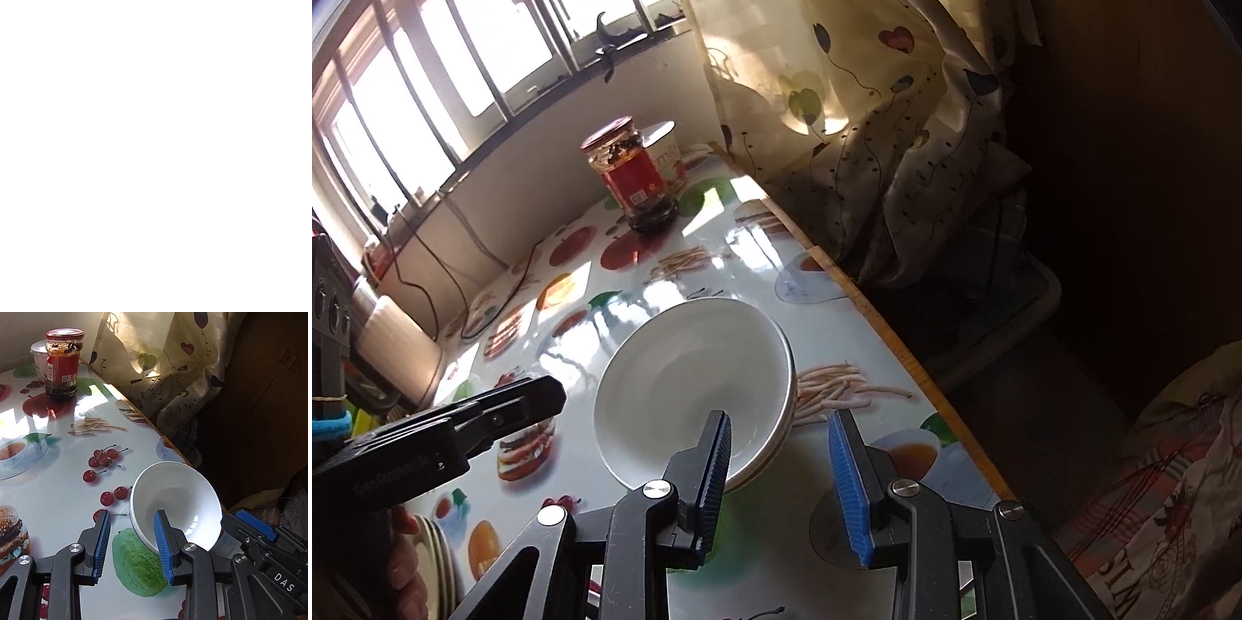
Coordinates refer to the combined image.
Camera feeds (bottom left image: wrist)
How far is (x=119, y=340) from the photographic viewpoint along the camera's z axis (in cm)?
36.3

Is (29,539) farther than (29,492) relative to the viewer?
No

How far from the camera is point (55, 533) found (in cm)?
16.0

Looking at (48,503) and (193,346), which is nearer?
(48,503)

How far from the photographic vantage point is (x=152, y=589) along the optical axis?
166 millimetres

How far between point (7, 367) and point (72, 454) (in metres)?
0.390

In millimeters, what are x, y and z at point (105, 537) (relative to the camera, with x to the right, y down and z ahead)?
(-27, 41, 89)

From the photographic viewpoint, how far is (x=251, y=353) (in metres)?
0.593

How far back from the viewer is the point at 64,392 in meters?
0.264

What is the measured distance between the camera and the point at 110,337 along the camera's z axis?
35.7cm

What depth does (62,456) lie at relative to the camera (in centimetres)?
21.7

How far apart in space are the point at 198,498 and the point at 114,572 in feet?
0.443

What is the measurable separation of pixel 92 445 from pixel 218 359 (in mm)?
394

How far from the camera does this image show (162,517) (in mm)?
108

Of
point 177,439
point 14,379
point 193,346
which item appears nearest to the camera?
point 14,379

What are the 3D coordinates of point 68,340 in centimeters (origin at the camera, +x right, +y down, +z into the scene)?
(-12.3, -19.9, 18.8)

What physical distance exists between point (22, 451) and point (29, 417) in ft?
0.255
